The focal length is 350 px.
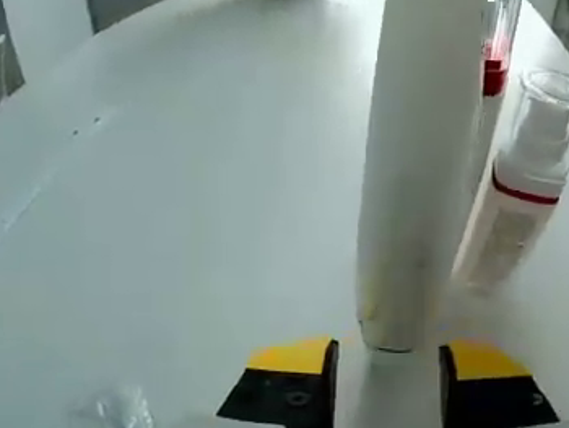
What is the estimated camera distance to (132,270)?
219 mm

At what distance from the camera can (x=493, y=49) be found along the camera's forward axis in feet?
0.267

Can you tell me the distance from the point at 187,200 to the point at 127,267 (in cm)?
6.8

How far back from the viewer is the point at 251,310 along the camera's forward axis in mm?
186

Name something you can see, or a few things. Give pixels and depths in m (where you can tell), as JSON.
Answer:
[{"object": "white round table", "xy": [150, 205], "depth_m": 0.259}, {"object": "red band", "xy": [525, 196]}, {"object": "tall white tube", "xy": [416, 93]}, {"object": "taller red-collared bottle", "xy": [496, 44], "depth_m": 0.081}]

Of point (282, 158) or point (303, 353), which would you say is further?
point (282, 158)

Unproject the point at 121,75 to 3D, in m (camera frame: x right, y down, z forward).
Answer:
(-0.285, -0.212, 0.494)

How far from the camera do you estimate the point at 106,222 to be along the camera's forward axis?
25.6 cm

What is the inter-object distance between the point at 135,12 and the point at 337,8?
288.8cm

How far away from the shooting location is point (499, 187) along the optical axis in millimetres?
105

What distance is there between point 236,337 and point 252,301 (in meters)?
0.023

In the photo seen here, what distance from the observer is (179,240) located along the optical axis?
0.230 m

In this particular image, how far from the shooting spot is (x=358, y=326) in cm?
16.8

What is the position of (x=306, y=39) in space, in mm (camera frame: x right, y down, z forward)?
(20, -252, 461)

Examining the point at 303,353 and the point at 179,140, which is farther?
the point at 179,140

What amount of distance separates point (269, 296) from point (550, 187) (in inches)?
5.90

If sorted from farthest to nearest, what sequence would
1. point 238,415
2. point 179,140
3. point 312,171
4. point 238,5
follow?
point 238,5 → point 179,140 → point 312,171 → point 238,415

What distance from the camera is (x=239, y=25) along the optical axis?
568 mm
